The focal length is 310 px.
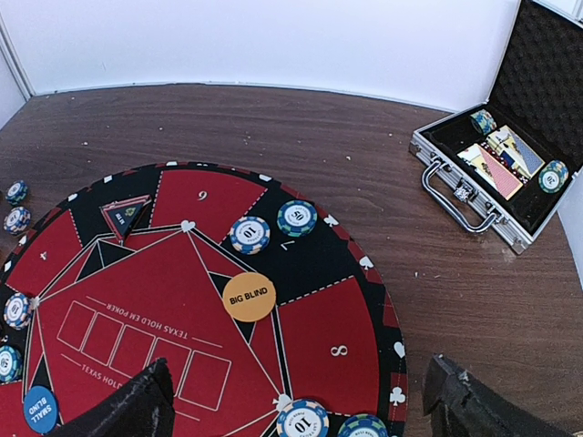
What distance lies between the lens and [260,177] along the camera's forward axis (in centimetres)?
36.2

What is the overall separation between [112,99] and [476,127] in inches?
25.24

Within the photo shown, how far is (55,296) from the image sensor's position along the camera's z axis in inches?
10.22

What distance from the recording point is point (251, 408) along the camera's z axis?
0.214 metres

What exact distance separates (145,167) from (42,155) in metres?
0.245

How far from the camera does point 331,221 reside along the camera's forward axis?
0.325 metres

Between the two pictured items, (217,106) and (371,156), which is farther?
(217,106)

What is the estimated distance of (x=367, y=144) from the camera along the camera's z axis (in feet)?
1.334

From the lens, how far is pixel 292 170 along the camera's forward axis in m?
0.373

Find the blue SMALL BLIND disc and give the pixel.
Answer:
(40, 409)

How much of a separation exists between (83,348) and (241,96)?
422 mm

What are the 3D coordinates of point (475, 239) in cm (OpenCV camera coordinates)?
(20.8, 2.8, 31.6)

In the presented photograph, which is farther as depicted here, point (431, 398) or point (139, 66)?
point (139, 66)

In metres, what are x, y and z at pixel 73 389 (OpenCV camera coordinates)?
(-0.209, 0.163, 0.205)

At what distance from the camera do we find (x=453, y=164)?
34.1cm

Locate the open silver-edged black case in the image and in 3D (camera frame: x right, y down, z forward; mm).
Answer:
[493,172], at (259, -57, 346)

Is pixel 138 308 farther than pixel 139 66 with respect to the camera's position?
No

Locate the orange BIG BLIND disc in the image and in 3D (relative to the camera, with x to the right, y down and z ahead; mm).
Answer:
(249, 295), at (-42, 72, 270)

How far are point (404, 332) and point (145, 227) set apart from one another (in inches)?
11.35

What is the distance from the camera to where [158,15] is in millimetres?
429
